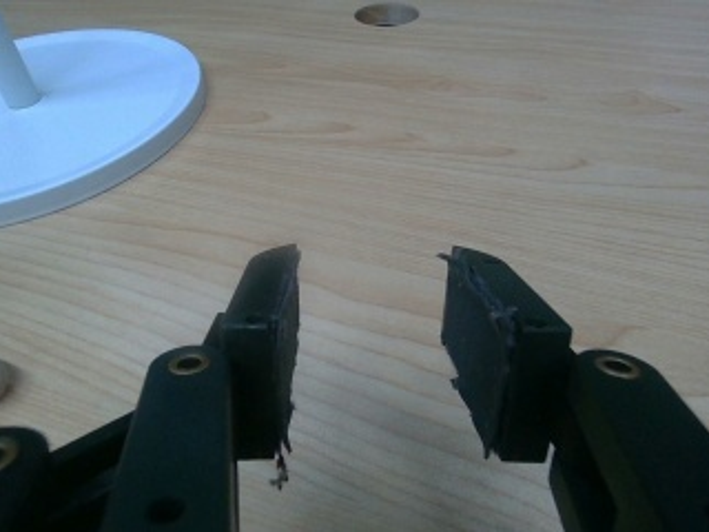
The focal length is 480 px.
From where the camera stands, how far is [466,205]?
217 millimetres

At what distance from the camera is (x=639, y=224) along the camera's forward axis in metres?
0.207

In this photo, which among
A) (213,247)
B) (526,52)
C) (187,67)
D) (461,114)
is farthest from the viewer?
(526,52)

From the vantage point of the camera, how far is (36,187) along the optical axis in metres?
0.215

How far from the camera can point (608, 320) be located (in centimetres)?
17.4

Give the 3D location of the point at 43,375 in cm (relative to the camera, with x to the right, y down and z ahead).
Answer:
(-10.9, 3.8, 16.1)

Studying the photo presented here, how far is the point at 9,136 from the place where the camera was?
25.0cm

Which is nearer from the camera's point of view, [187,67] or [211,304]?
[211,304]

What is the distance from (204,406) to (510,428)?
0.049 meters

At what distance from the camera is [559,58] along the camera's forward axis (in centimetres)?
31.1

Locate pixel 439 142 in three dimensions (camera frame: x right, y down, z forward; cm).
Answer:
(4.3, -6.3, 25.1)

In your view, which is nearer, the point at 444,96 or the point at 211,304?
the point at 211,304

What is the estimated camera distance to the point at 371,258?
19.6 cm

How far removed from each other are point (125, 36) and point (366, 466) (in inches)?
13.39

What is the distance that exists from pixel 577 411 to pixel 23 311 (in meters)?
0.195

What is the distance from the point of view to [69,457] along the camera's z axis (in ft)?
0.201

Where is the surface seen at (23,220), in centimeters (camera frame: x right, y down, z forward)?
(-15.6, -2.1, 21.6)

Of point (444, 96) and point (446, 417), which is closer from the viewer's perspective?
point (446, 417)

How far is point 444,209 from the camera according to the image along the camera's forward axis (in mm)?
216

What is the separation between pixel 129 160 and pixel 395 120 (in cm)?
14.1

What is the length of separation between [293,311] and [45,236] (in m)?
0.175

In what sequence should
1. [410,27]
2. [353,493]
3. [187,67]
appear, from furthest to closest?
[410,27] → [187,67] → [353,493]

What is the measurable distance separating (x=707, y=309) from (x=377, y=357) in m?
0.118
